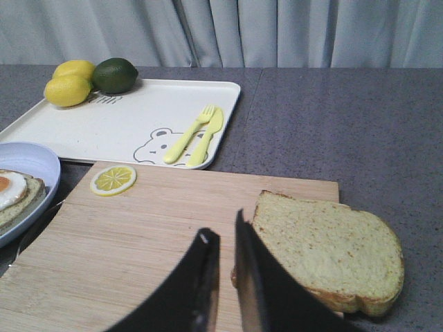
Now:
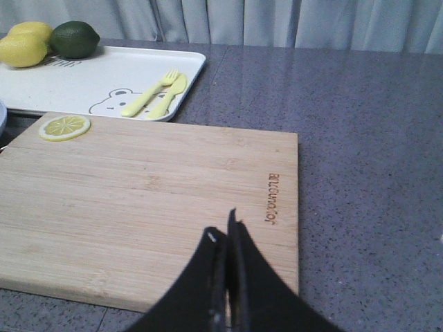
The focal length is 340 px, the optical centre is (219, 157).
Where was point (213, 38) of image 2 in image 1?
[247, 60]
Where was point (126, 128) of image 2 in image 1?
[169, 180]
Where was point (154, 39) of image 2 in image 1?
[188, 65]
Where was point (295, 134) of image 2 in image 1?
[335, 182]
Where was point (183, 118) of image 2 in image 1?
[221, 161]
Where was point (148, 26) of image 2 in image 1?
[182, 53]
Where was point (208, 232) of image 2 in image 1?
on the gripper
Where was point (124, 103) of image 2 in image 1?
[166, 145]
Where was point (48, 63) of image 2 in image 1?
[91, 100]
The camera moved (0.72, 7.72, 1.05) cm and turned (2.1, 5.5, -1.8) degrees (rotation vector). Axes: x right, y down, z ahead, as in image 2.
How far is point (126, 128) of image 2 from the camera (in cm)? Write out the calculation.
In image 1: (169, 180)
Lens distortion: small
Without the rotation = (169, 180) rotated by (-2.1, -5.5, 1.8) degrees = (134, 191)
Shift in y = 191 - 128 = 63 px
Pixels from centre = 191 - 157 = 34 px
Depth = (focal length * move down - pixels from centre * move ahead) / shift = (340 * 7.72 - 34 * 1.05) / 63 = (2624.8 - 35.7) / 63 = 2589.1 / 63 = 41.1 cm
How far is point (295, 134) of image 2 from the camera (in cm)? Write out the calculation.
In image 1: (335, 182)
Lens distortion: small
Without the rotation = (335, 182) rotated by (-2.1, -5.5, 1.8) degrees = (299, 197)
Shift in y = 197 - 134 = 63 px
Pixels from centre = 197 - 157 = 40 px
Depth = (focal length * move down - pixels from centre * move ahead) / shift = (340 * 7.72 - 40 * 1.05) / 63 = (2624.8 - 42) / 63 = 2582.8 / 63 = 41.0 cm
